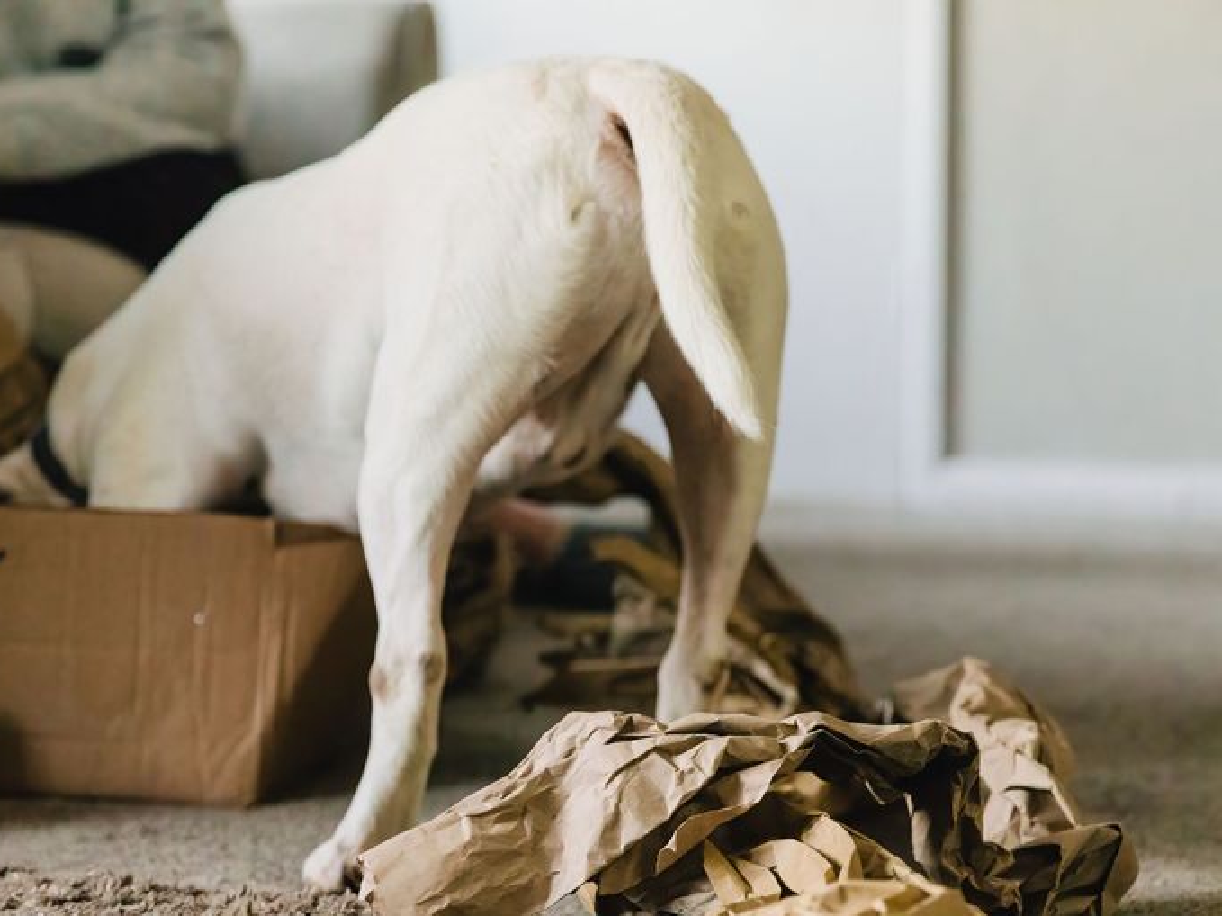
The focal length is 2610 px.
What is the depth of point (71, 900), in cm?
163.5
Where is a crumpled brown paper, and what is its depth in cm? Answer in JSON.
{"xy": [783, 844], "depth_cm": 151.7}
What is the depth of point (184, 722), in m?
1.93
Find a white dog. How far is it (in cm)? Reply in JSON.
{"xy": [443, 362], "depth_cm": 171.4}
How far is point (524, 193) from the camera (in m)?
1.70
